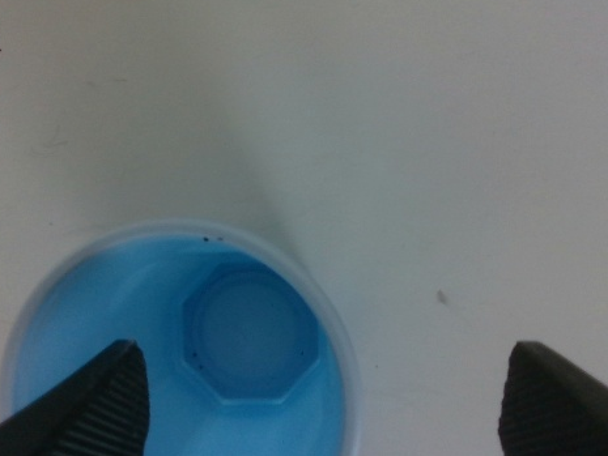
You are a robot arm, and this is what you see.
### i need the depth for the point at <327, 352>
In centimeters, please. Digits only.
19.8

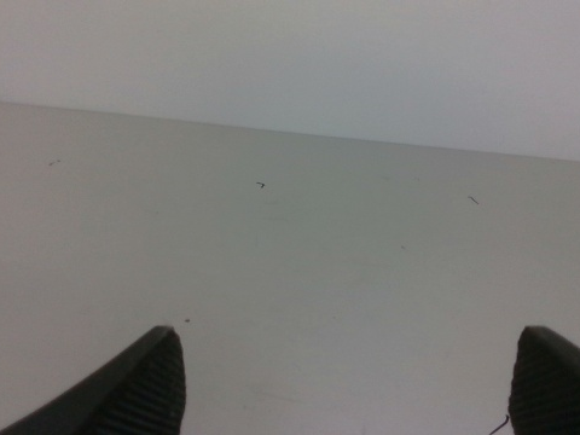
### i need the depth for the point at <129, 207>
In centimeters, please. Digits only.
49.6

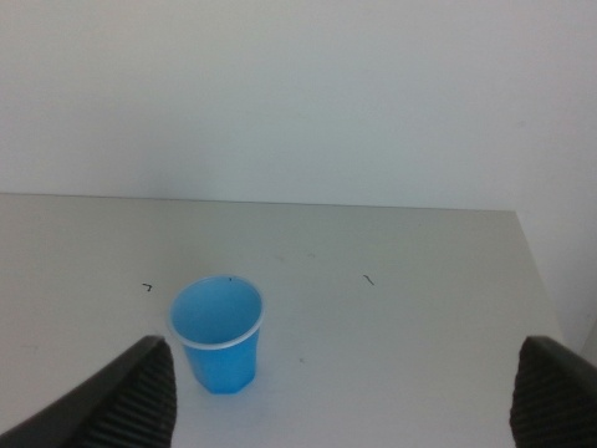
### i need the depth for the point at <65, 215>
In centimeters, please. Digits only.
62.3

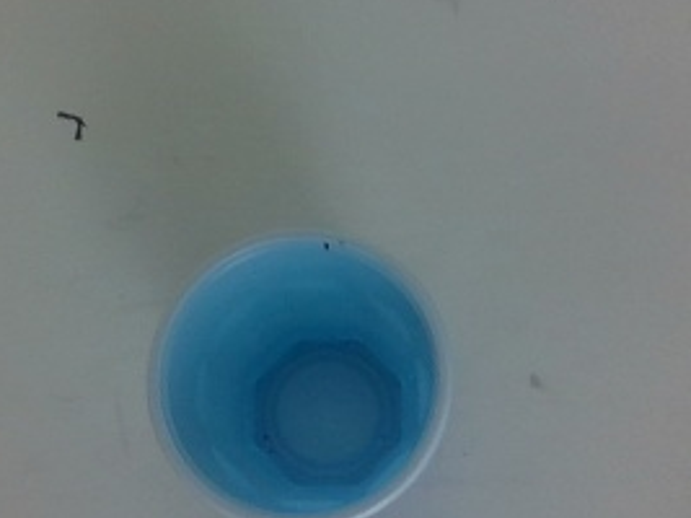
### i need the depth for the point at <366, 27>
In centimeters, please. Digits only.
38.6

